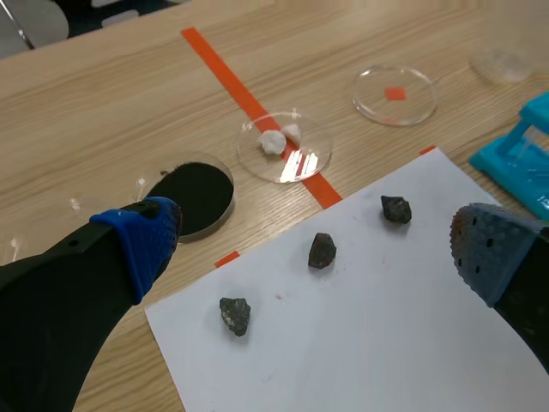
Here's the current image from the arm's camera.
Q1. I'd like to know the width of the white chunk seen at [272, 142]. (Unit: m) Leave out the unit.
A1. 0.024

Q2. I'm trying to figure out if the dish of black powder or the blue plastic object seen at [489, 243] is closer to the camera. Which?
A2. blue plastic object

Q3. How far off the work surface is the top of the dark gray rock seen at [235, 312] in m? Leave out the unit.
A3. 0.019

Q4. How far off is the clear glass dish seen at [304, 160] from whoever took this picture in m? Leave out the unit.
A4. 0.319

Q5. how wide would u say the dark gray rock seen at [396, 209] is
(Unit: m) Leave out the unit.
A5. 0.022

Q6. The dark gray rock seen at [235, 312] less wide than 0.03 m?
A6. Yes.

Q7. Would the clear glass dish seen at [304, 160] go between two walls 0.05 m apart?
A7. No.

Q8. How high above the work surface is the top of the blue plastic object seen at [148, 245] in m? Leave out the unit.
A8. 0.174

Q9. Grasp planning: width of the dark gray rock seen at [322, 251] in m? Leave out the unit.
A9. 0.020

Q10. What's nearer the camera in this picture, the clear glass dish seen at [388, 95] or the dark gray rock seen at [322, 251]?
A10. dark gray rock

